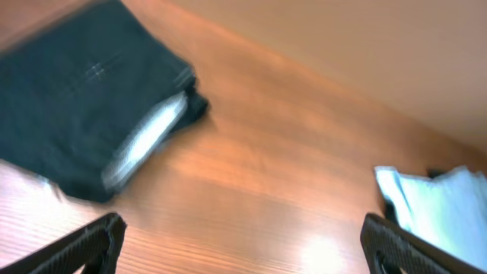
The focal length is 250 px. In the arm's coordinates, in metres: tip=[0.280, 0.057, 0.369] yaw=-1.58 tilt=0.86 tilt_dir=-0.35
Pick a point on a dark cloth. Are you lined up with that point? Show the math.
Dark cloth: pixel (88, 75)
Going straight down, the gripper lands at: (162, 222)
Gap right in the picture ≈ -0.132 m
Gap up in the picture ≈ 0.193 m
Picture right, in the arm's axes = (cos(yaw), sin(yaw)) = (cos(-1.58), sin(-1.58)) = (-0.009, -1.000)
Picture up, in the arm's axes = (-sin(yaw), cos(yaw)) = (1.000, -0.009)
Move = gap right × picture right + gap up × picture up = -0.132 × (-0.009, -1.000) + 0.193 × (1.000, -0.009) = (0.194, 0.130) m
Target = tip + move = (0.280, 0.057) + (0.194, 0.130) = (0.474, 0.187) m
Length of the move = √(0.194² + 0.130²) = 0.234 m
Lined up (within 0.02 m)? 0.234 ≥ 0.02, so no
